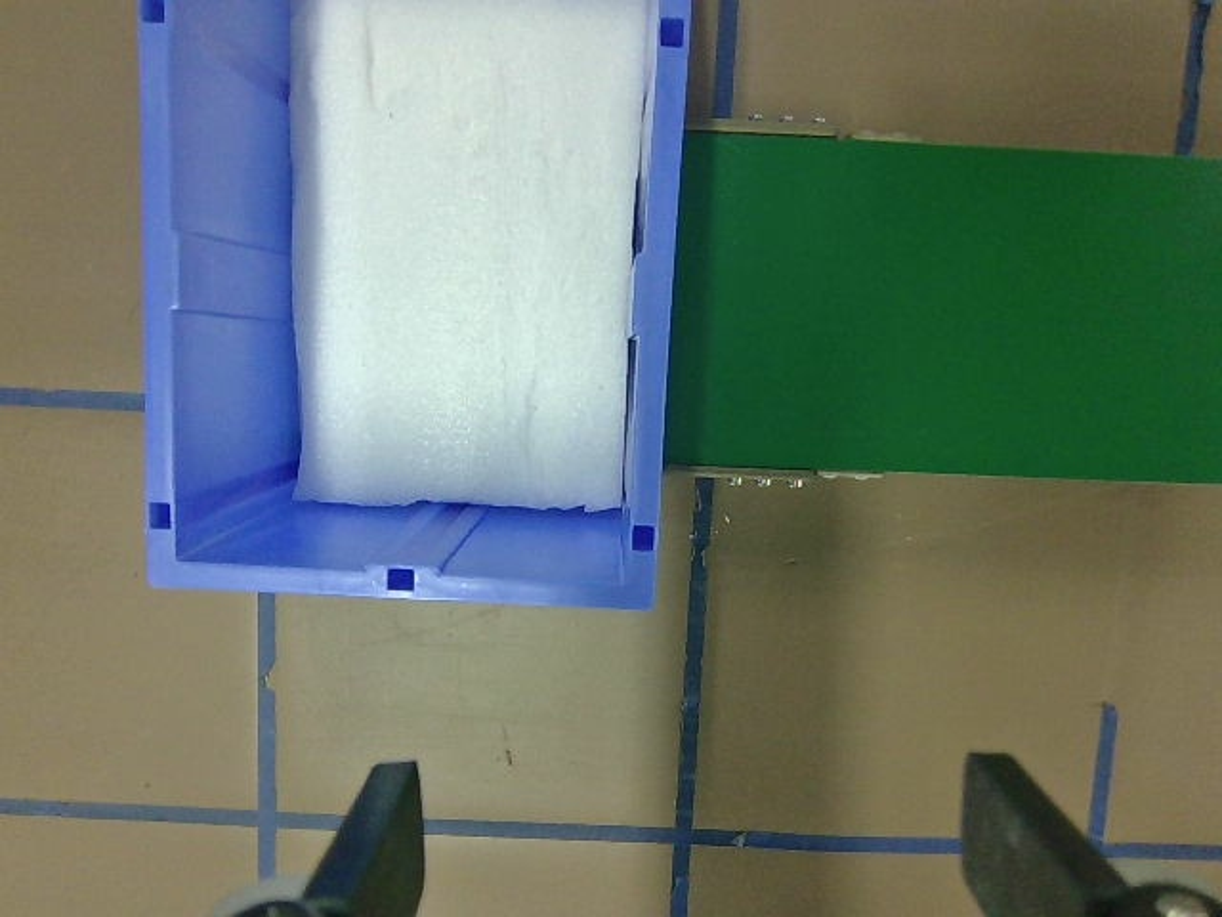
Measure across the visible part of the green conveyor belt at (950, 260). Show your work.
True span ≈ 14.5 cm
Opposite edges: (943, 470), (955, 147)
Span in pixels = √((955 − 943)² + (470 − 147)²) = 323 px
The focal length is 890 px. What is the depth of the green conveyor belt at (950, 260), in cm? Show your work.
Depth = focal length × true span / span in pixels = 890 × 14.5 / 323 = 40.0 cm
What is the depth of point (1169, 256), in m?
0.402
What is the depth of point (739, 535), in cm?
48.9
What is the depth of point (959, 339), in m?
0.405
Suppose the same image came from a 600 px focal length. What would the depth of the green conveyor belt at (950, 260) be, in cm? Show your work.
Depth = focal length × true span / span in pixels = 600 × 14.5 / 323 = 26.9 cm
